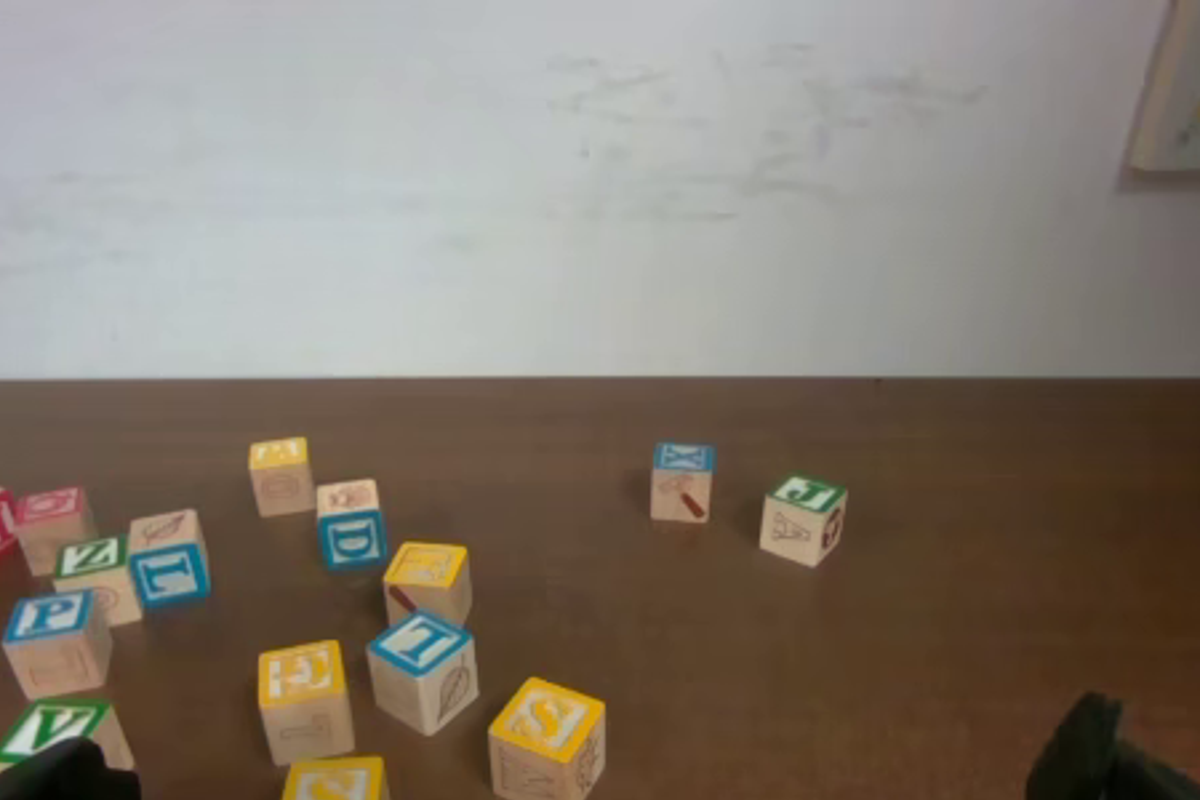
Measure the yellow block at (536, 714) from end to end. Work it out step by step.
Real span ≈ 3.0 cm
Opposite edges: (509, 704), (588, 735)
Span in the image = sqrt((588 - 509)^2 + (735 - 704)^2) = 85 px
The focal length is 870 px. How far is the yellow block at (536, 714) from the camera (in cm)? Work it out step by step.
Distance from the camera = focal length * real span / span in the image = 870 * 3.0 / 85 = 30.7 cm
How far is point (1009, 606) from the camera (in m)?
0.403
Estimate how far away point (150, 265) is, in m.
0.629
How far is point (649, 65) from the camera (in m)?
0.546
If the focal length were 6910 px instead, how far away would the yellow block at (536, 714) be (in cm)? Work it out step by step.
Distance from the camera = focal length * real span / span in the image = 6910 * 3.0 / 85 = 243.9 cm
